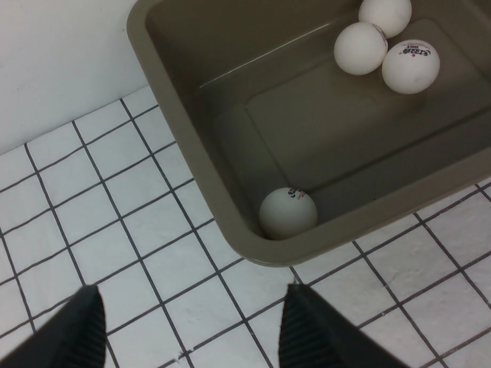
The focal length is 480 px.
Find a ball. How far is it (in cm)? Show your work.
Location: (361, 46)
Edge pixels: (337, 37), (382, 59)
Size in pixels = √((382 - 337)² + (59 - 37)²) = 50 px
Actual size ≈ 4.0 cm
Distance = focal length · actual size / size in pixels = 480 · 4.0 / 50 = 38.4 cm
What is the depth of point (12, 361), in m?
0.081
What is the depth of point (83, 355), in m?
0.096
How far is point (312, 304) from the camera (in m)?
0.104
